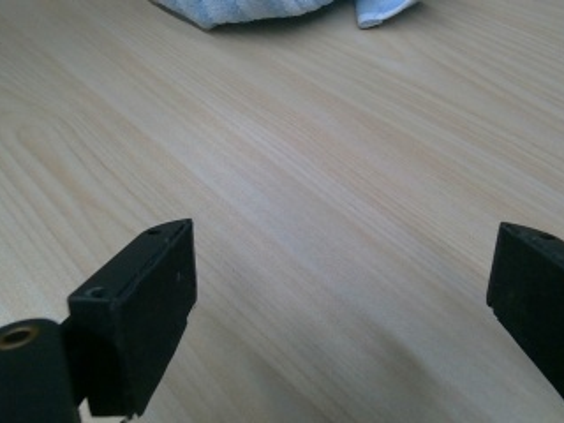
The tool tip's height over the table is 3.0 cm.
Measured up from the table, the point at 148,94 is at 0.0 cm.
